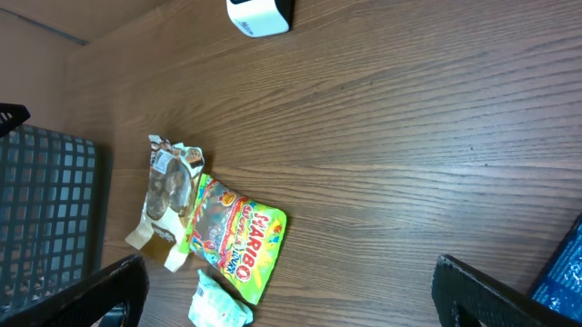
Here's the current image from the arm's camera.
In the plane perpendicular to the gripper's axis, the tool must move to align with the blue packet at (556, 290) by 22 cm to the right and 12 cm down.
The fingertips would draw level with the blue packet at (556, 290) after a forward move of 10 cm.
